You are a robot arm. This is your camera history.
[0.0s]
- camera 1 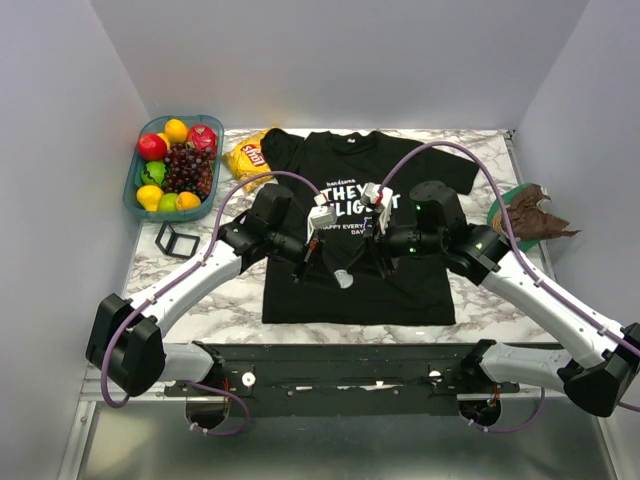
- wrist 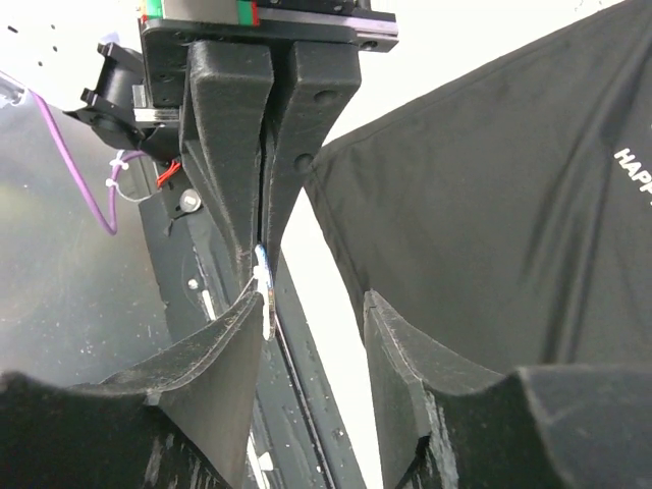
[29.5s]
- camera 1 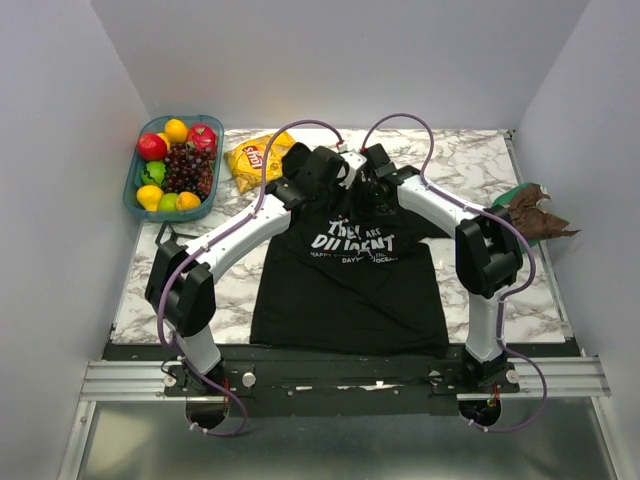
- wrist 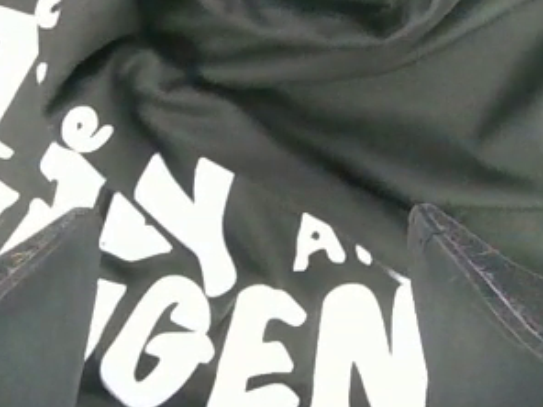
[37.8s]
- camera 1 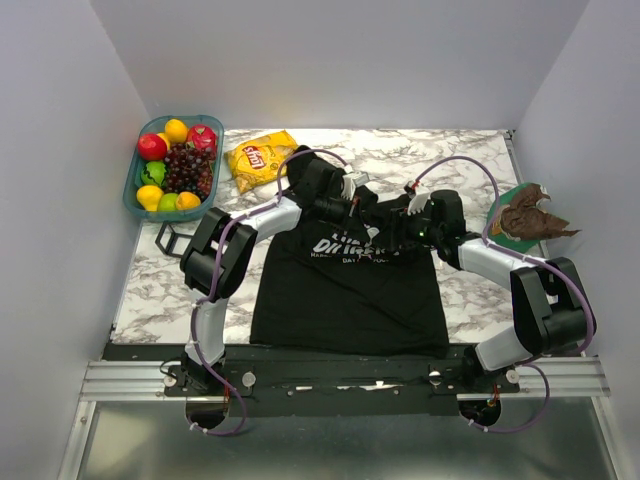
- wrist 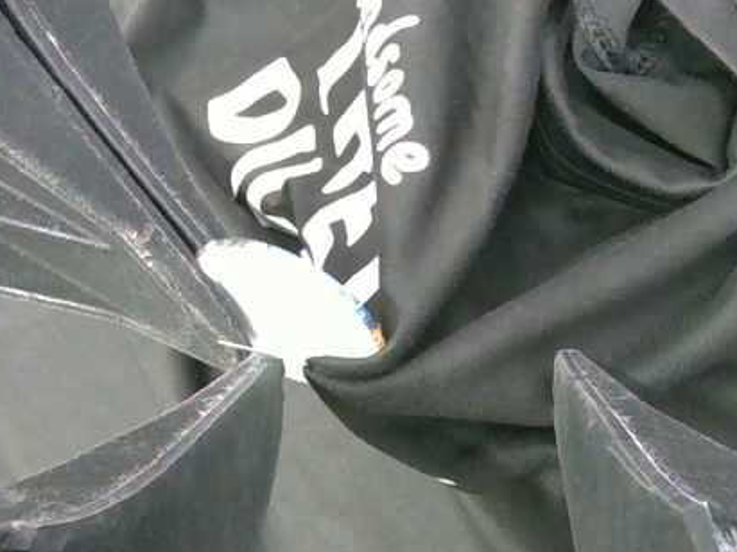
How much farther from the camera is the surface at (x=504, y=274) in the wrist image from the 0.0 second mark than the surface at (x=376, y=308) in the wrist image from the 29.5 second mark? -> 13.9 cm.
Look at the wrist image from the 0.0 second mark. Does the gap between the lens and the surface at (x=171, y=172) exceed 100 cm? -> No.
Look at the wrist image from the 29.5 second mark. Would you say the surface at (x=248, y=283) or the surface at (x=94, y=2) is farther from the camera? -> The surface at (x=248, y=283).
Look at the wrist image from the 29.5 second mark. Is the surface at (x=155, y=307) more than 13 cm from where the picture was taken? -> Yes.
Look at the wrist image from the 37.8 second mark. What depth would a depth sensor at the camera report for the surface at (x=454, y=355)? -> 13.9 cm.
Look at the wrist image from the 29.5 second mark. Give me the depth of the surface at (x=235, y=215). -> 21.1 cm.
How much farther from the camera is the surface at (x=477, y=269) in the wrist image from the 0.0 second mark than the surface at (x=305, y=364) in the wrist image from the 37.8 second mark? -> 21.9 cm.
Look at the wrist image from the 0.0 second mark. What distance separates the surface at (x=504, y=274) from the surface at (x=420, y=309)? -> 8.1 cm.
